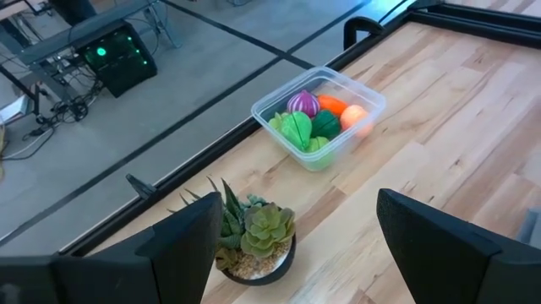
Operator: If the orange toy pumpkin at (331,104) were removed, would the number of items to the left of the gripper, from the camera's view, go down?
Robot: no
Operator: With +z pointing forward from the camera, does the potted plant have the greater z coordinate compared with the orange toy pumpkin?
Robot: no
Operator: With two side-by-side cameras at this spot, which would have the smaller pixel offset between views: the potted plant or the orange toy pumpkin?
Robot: the orange toy pumpkin
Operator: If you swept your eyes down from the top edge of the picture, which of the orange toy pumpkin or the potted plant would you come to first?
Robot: the orange toy pumpkin
